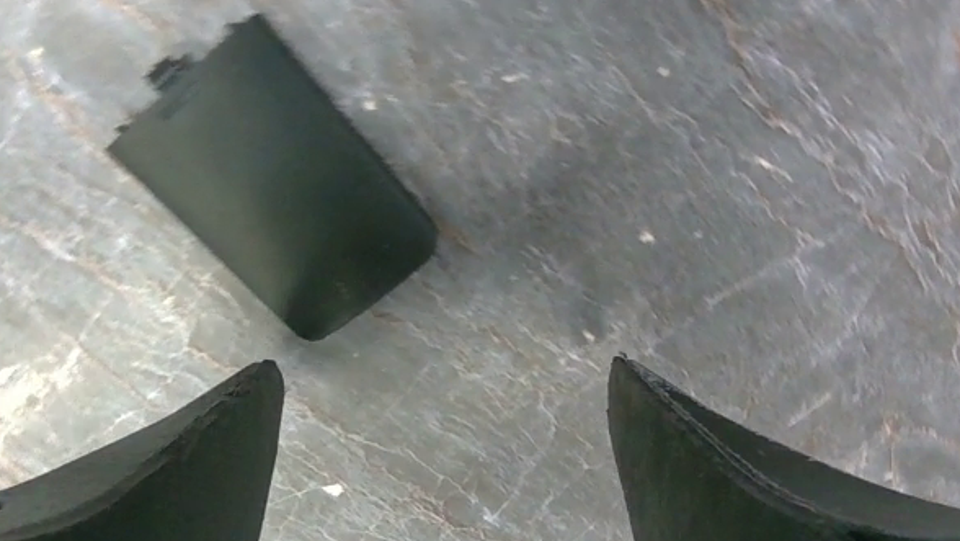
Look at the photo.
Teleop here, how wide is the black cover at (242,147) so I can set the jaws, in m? approx. 0.038 m
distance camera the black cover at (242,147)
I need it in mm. approx. 134 mm
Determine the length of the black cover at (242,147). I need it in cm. approx. 6.1 cm
